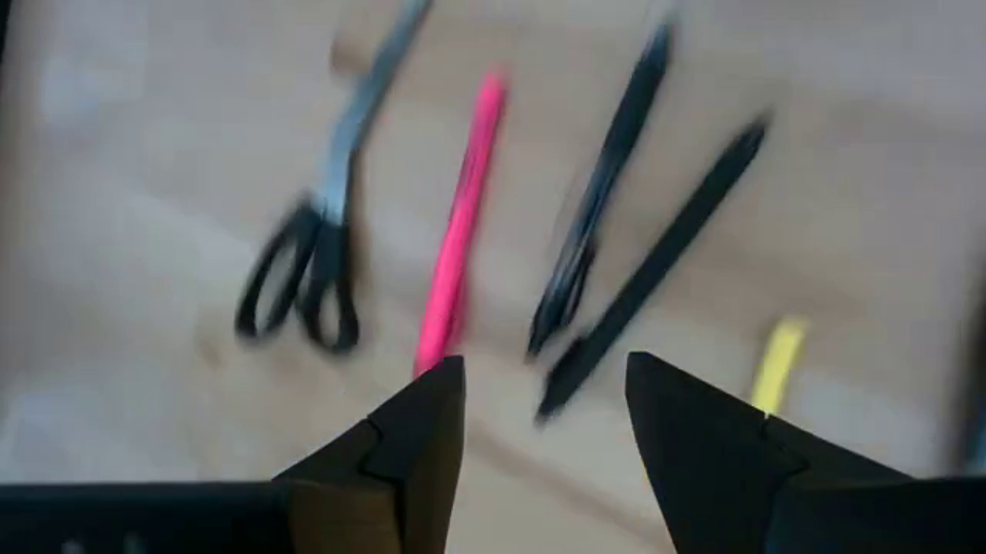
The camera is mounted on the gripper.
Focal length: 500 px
Q: From the camera's view, to catch the yellow pencil at (x=778, y=362) before it topples sideways into the scissors at (x=316, y=253), put the support on its right or left side?
A: left
Q: If the yellow pencil at (x=778, y=362) is tapped gently on its left side as the camera sees it, so it shifts a bit, are the scissors at (x=316, y=253) and the yellow pencil at (x=778, y=362) closer together or further apart afterwards?
A: further apart
